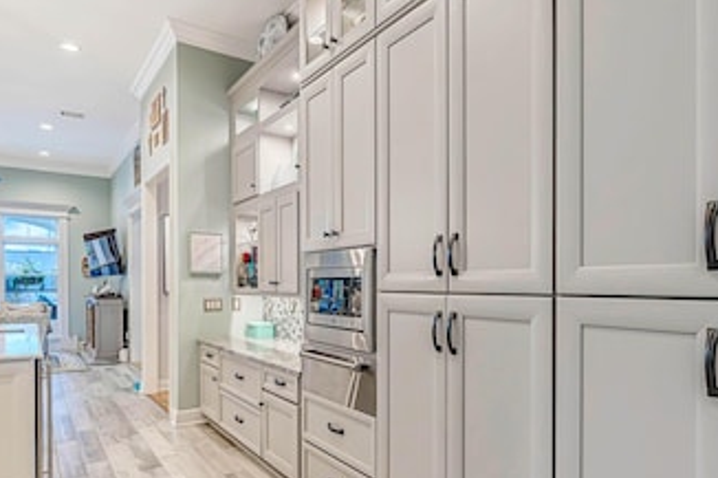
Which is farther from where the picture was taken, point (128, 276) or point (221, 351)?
point (128, 276)

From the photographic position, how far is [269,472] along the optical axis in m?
3.20

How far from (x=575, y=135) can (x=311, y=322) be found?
67.2 inches

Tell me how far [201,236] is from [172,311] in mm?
661

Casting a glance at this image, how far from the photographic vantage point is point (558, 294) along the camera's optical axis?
1438mm

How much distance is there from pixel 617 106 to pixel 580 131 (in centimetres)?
11

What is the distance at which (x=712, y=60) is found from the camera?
3.75ft

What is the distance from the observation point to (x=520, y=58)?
1617 millimetres

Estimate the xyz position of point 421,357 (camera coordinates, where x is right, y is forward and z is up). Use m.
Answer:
(0.24, 1.94, -0.46)

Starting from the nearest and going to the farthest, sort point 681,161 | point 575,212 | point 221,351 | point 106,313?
1. point 681,161
2. point 575,212
3. point 221,351
4. point 106,313

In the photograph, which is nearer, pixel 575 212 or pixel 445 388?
pixel 575 212

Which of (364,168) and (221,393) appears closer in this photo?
(364,168)

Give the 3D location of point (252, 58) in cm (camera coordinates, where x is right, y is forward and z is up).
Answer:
(-90, 473, 151)

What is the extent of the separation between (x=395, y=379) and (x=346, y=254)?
631 mm

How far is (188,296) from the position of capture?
4.37 meters

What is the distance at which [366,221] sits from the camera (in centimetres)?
231

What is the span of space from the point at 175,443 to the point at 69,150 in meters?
6.29

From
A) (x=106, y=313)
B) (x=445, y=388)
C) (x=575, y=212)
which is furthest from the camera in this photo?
(x=106, y=313)

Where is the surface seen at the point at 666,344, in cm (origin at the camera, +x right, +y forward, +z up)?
(73, 119, -26)

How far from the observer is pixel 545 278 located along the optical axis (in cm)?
147

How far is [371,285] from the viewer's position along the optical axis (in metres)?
2.23

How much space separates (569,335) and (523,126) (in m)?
0.64

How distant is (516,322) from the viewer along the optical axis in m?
1.57
